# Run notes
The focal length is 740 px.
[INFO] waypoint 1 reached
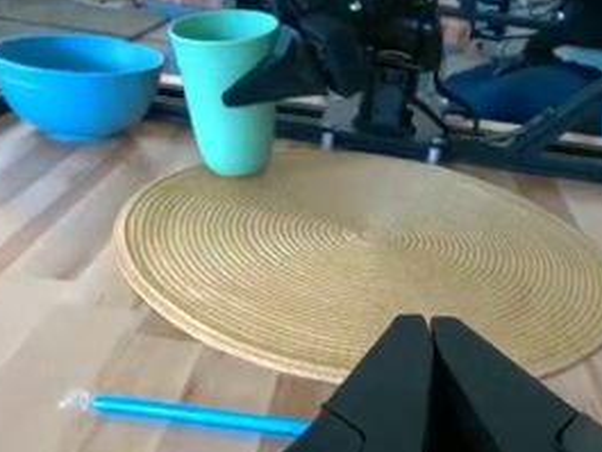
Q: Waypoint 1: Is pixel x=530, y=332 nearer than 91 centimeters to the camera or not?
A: yep
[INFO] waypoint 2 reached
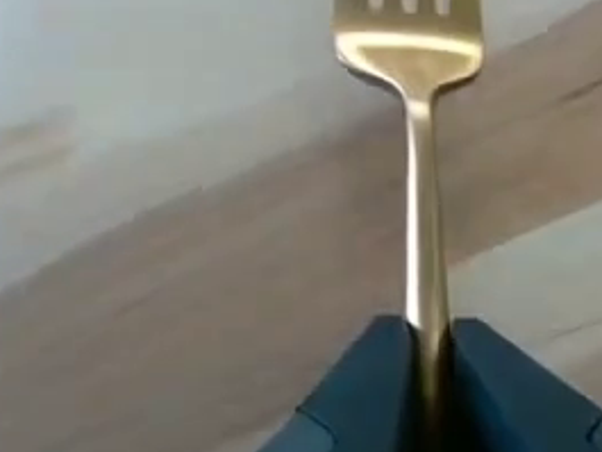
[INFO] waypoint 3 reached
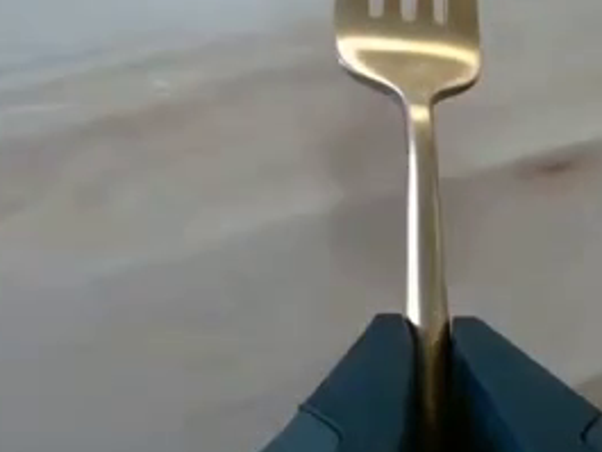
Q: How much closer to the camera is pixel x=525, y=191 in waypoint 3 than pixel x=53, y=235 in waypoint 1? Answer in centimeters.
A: 38.2 centimeters
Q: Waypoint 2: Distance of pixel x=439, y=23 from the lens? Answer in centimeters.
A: 12.9 centimeters
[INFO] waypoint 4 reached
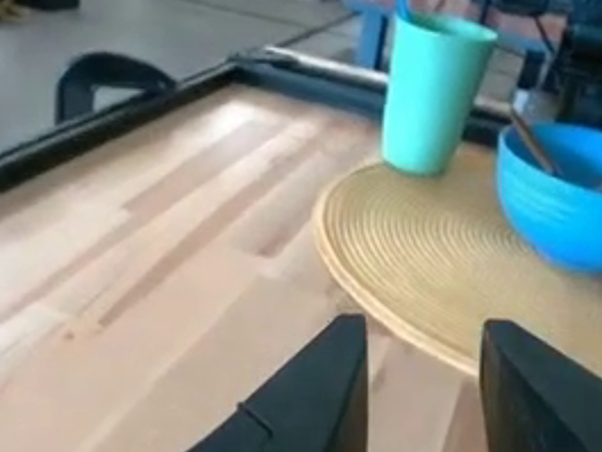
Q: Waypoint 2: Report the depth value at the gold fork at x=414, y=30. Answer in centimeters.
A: 12.9 centimeters
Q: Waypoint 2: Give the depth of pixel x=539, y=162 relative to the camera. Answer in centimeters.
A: 13.4 centimeters
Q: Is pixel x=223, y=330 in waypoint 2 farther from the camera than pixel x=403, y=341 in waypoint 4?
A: nope
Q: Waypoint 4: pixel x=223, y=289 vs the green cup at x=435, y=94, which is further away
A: the green cup at x=435, y=94
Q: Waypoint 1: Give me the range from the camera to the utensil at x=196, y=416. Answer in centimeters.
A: 35.9 centimeters
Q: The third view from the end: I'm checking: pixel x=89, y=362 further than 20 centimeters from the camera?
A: nope
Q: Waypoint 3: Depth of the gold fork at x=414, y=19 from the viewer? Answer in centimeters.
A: 13.5 centimeters
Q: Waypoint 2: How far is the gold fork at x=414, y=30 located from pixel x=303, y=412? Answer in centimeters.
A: 7.9 centimeters
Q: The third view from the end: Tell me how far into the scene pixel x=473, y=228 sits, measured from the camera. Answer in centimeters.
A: 12.9 centimeters
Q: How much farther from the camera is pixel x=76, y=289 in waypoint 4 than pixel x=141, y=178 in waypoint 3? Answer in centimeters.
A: 29.0 centimeters
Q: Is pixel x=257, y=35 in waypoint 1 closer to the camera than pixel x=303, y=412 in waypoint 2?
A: nope
